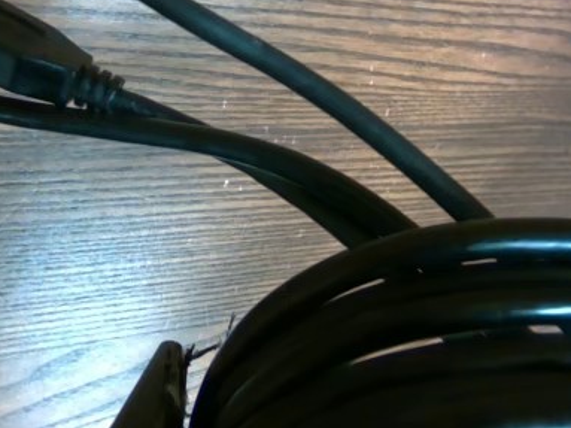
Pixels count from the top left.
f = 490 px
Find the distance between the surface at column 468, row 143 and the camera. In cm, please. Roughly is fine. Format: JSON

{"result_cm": 24}

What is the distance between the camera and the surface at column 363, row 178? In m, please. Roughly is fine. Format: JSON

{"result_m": 0.22}

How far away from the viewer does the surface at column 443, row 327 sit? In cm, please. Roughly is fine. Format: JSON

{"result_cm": 7}

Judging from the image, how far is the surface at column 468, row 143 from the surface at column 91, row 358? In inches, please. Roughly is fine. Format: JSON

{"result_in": 8}

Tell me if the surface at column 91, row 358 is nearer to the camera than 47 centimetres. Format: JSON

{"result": true}

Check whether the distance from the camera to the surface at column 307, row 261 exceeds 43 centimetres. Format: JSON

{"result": false}

